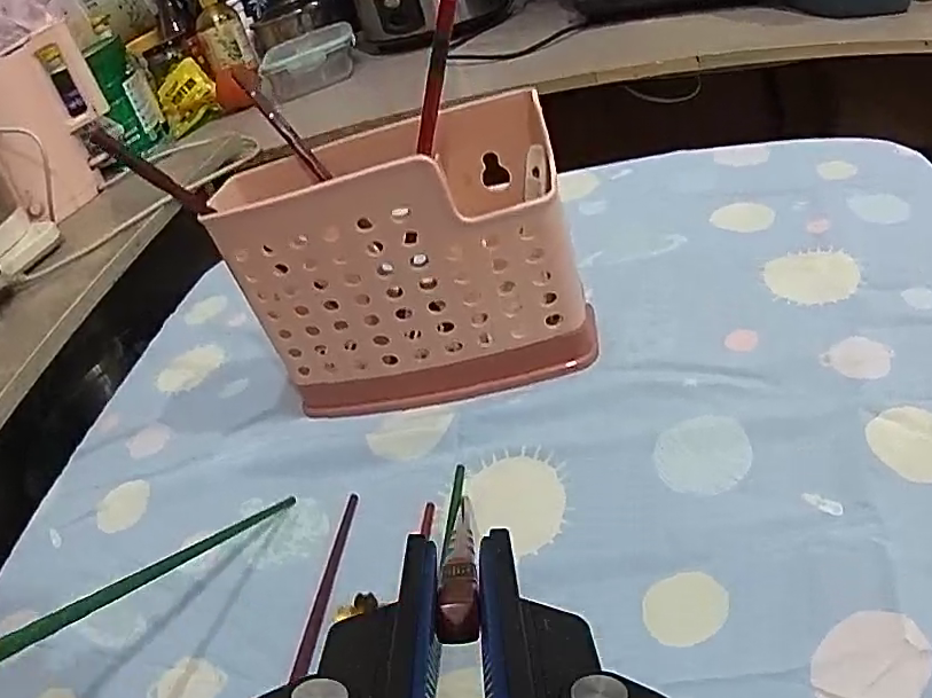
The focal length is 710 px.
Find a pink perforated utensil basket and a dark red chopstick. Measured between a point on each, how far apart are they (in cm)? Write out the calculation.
Pink perforated utensil basket: pixel (408, 282), depth ≈ 36.4 cm
Dark red chopstick: pixel (446, 2), depth ≈ 27.1 cm
Offset across the image ≈ 11.1 cm
Depth offset = 36.4 - 27.1 = 9.3 cm
Straight-line distance = sqrt(offset across the image^2 + depth offset^2) = sqrt(11.1^2 + 9.3^2) = 14.5 cm
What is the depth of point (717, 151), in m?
0.556
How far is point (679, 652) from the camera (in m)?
0.250
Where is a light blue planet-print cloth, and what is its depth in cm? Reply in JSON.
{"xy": [842, 489], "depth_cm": 27.6}
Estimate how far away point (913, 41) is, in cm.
61.3
